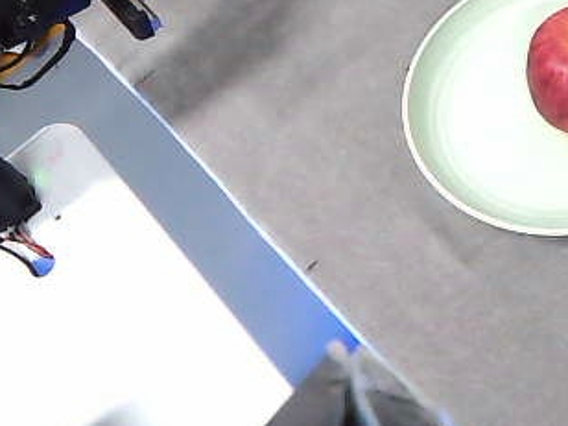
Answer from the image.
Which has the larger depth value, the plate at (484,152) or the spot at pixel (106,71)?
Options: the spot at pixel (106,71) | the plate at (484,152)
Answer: the spot at pixel (106,71)
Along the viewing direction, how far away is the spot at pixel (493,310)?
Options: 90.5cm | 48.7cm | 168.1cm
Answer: 48.7cm
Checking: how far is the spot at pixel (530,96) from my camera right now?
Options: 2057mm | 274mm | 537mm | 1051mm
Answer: 537mm
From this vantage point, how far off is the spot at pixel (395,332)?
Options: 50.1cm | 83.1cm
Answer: 50.1cm
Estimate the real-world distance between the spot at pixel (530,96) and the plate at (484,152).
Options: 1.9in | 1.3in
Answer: 1.9in
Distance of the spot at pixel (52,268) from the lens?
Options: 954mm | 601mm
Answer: 601mm
